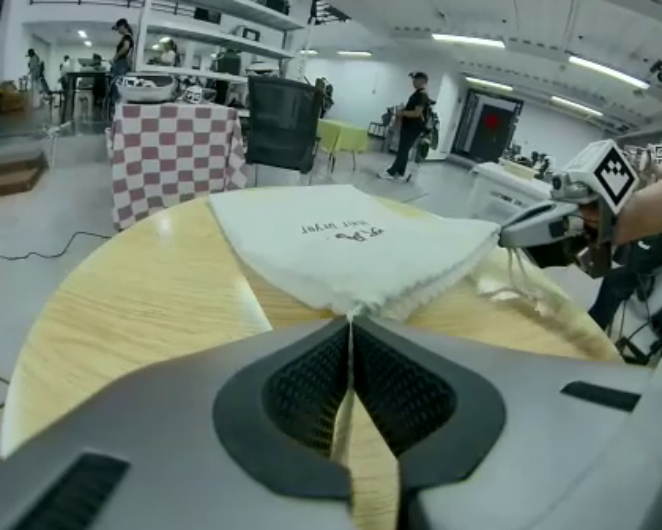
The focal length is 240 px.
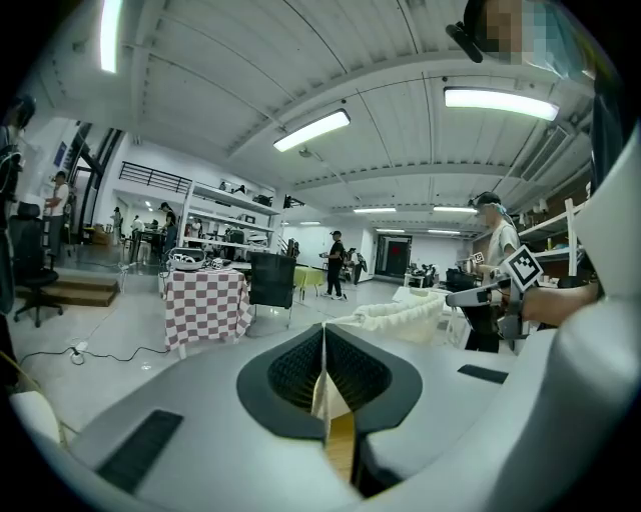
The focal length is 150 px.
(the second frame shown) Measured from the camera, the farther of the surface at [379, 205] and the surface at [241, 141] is the surface at [379, 205].
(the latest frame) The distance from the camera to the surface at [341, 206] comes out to 5.3 meters.
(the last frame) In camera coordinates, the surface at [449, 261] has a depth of 4.6 meters.
